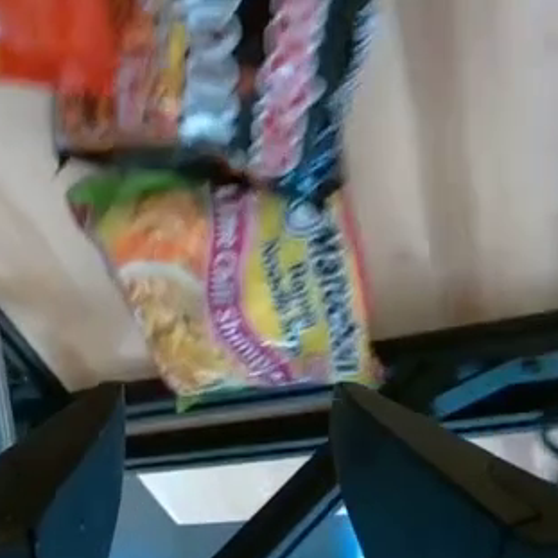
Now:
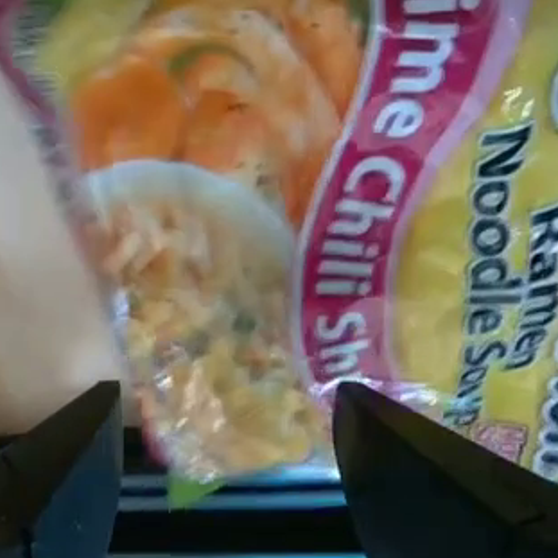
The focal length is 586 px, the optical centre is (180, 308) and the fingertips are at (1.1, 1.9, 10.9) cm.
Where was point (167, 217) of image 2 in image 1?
[151, 280]
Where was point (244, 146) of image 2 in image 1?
[174, 254]
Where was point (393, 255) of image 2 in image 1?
[239, 286]
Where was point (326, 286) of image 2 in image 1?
[216, 301]
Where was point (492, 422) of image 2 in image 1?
[310, 353]
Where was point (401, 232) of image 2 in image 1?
[240, 278]
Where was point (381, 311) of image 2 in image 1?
[240, 308]
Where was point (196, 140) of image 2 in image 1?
[156, 254]
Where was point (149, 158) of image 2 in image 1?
[141, 261]
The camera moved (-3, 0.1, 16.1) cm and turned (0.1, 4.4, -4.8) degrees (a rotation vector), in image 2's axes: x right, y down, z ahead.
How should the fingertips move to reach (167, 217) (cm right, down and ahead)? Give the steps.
Match in image 1: (151, 280)
Lens distortion: small
Without the rotation = (151, 280) rotated by (-0.1, -4.4, 4.8) degrees = (108, 277)
Parallax in y = 277 - 217 = 60 px
Pixels from centre = 277 - 308 = -31 px
Depth = (focal length × move down - pixels from centre × move ahead) / parallax = (586 × 0.1 - (-31) × 16.1) / 60 = (58.6 - (-499.1)) / 60 = 557.7 / 60 = 9.3 cm
Right of the camera = (x - centre x) × depth / focal length = (167 - 180) × 9.3 / 586 = -0.2 cm
Down from the camera = (y - centre y) × depth / focal length = (217 - 308) × 9.3 / 586 = -1.4 cm
Offset = (right, down, depth) - fingertips = (-0.2, -1.4, 9.3) - (1.1, 1.9, 10.9) = (-1.3, -3.3, -1.6) cm
Between the fingers? no
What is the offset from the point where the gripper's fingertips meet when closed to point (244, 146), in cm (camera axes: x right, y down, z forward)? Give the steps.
Match in image 1: (174, 254)
Lens distortion: small
Without the rotation = (174, 254) rotated by (-0.1, -4.4, 4.8) degrees = (133, 253)
Parallax in x = 133 - 244 = -111 px
Pixels from centre = 133 - 180 = -47 px
Depth = (focal length × move right - pixels from centre × move ahead) / parallax = (586 × (-3) - (-47) × 16.1) / (-111) = (-1758 - (-756.7)) / (-111) = -1001.3 / (-111) = 9.0 cm
Right of the camera = (x - centre x) × depth / focal length = (244 - 180) × 9.0 / 586 = 1.0 cm
Down from the camera = (y - centre y) × depth / focal length = (146 - 308) × 9.0 / 586 = -2.5 cm
Offset = (right, down, depth) - fingertips = (1.0, -2.5, 9.0) - (1.1, 1.9, 10.9) = (-0.1, -4.4, -1.9) cm
Between the fingers? no
